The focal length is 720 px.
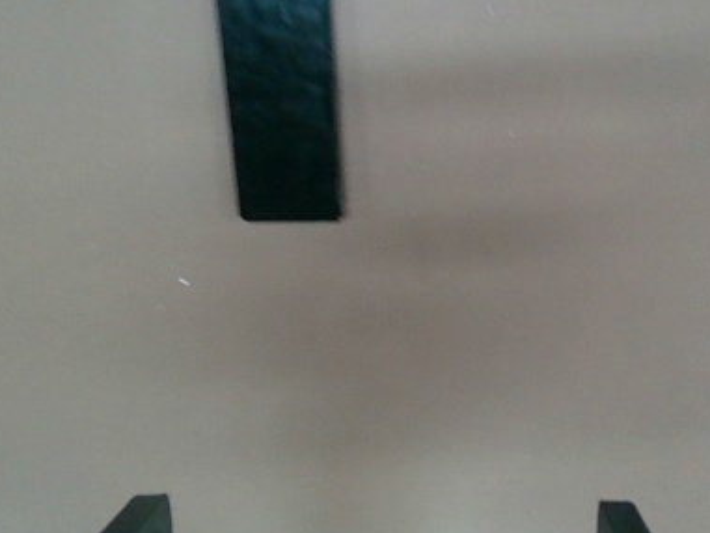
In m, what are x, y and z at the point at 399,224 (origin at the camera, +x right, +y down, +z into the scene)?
(0.032, -0.030, 0.506)

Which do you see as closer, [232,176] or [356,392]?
[232,176]

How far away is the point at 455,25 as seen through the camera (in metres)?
0.448

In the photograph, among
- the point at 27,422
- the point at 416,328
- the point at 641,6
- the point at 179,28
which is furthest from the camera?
the point at 27,422

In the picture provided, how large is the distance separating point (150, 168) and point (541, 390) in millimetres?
328

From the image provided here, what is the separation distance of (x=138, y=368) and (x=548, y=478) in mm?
337

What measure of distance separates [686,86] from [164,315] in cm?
40.1

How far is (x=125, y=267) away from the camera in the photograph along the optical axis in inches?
21.26

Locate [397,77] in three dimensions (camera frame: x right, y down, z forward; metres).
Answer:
(0.028, -0.123, 0.466)

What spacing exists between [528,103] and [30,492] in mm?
512

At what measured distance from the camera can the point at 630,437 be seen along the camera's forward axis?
557 millimetres

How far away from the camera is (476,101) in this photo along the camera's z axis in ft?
1.529

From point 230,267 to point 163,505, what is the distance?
0.387 meters

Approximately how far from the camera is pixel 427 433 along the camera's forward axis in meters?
0.573

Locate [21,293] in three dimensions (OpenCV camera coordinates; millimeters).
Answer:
(-243, 19, 558)

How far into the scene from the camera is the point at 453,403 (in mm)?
560

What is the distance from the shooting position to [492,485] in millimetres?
588

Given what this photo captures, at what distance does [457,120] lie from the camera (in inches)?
18.61

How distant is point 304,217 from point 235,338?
11.3cm

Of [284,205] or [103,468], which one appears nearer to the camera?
[284,205]

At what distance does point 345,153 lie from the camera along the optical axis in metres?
0.490

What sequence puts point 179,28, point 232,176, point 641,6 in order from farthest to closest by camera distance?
point 232,176 → point 179,28 → point 641,6

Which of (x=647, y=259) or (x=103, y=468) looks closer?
(x=647, y=259)
